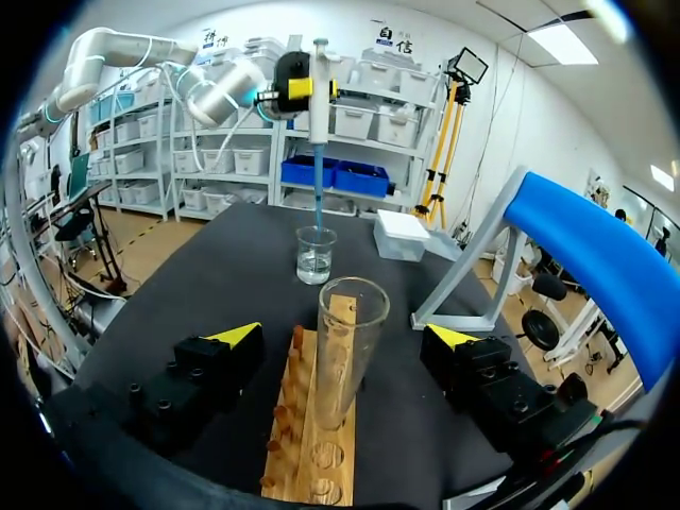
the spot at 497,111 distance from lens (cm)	170.2
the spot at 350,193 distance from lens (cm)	170.4
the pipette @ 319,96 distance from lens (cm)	22.3
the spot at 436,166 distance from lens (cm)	146.8
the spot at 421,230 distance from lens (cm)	49.7
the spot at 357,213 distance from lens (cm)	208.2
